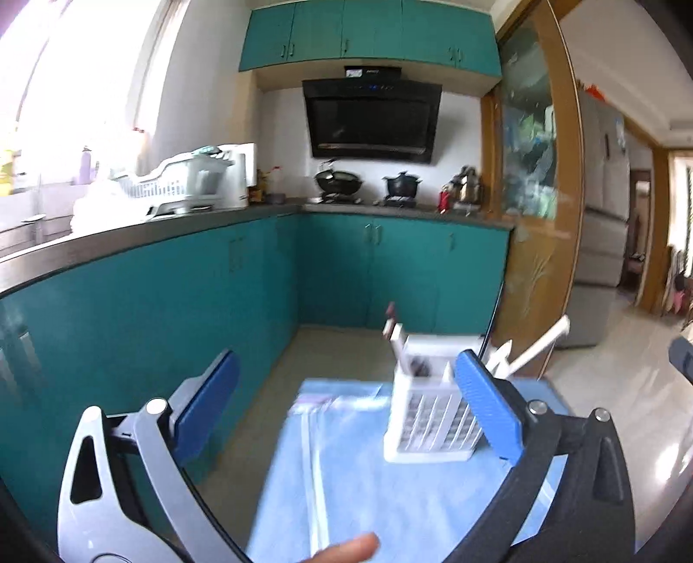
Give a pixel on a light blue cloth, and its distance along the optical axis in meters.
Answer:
[390, 490], 0.265 meters

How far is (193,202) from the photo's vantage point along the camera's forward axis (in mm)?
693

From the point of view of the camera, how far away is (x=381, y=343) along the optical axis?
1.577 meters

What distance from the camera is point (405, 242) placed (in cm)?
149.7

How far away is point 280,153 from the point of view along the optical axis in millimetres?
1898

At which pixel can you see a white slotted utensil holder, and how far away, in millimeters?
[429, 415], 279 millimeters

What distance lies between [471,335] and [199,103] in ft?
7.246

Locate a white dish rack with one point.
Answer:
[182,182]

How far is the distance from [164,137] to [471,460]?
1.555 metres

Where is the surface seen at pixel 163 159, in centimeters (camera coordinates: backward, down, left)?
(-96.9, -55.5, 87.8)

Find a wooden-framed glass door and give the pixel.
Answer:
[533,195]

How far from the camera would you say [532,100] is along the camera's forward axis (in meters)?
0.982

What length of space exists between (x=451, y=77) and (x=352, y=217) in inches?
50.36

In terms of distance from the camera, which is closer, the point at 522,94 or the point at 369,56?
the point at 522,94

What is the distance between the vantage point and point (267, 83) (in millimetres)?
1608

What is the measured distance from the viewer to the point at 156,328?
47.6 centimetres

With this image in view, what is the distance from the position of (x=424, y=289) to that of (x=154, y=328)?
1408 millimetres

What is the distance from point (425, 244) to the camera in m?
1.488

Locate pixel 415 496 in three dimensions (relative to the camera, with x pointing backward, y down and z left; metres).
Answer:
(-0.251, 0.291, -0.090)

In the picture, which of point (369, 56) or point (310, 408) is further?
point (369, 56)

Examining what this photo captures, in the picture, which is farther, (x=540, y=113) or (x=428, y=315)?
(x=428, y=315)
